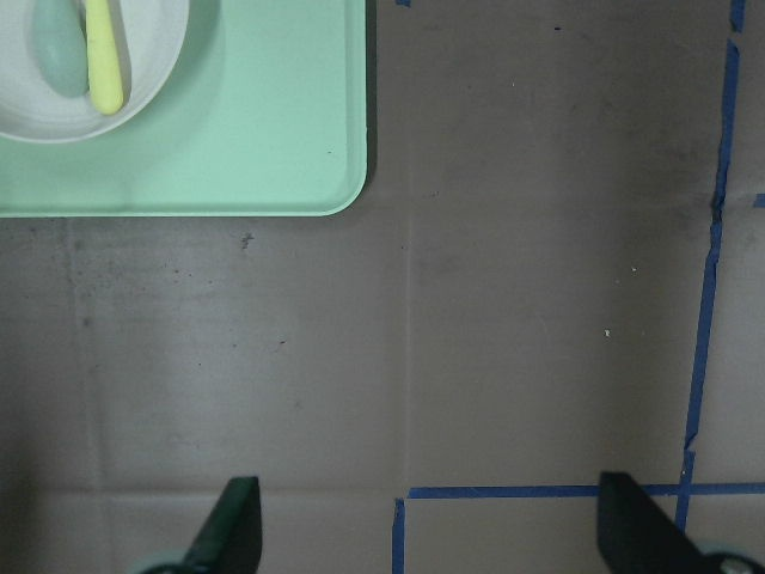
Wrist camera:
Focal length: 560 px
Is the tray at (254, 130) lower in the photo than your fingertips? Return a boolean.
False
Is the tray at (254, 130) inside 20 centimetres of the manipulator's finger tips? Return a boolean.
False
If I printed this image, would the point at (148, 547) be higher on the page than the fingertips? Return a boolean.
False
